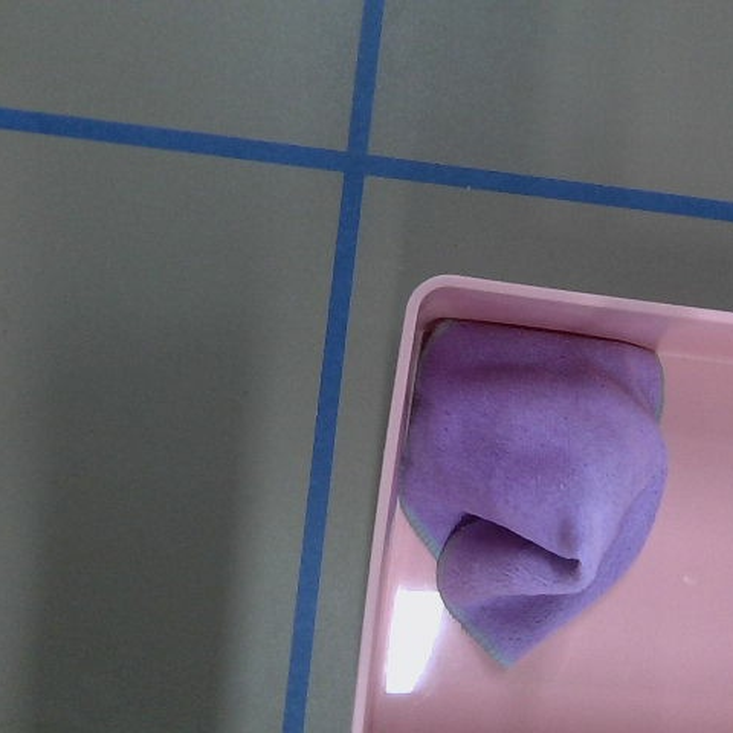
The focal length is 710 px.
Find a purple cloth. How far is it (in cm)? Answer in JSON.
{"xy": [532, 480], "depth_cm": 26.4}
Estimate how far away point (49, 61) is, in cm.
33.5
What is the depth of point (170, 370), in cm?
34.0
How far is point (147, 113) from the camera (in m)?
0.34
